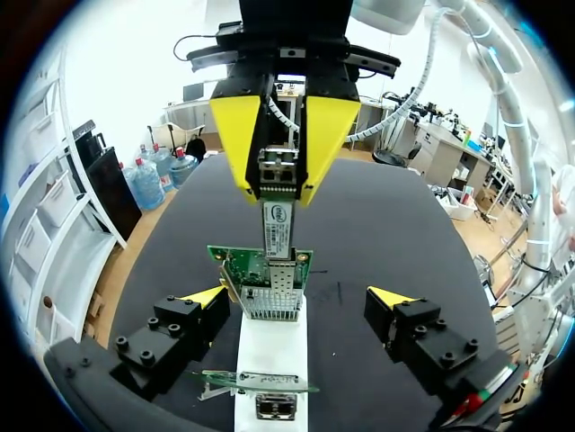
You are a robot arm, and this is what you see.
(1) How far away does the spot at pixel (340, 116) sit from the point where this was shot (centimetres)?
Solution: The camera is 8.5 centimetres from the spot at pixel (340, 116).
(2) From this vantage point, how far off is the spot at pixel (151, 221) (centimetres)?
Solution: Approximately 127.6 centimetres.
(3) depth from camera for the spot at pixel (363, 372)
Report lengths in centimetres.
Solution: About 16.4 centimetres.
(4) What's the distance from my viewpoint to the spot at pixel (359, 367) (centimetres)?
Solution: I'd estimate 16.9 centimetres.
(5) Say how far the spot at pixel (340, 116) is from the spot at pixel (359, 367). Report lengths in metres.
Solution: 0.254 metres
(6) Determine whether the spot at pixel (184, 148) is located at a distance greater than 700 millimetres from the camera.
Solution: yes
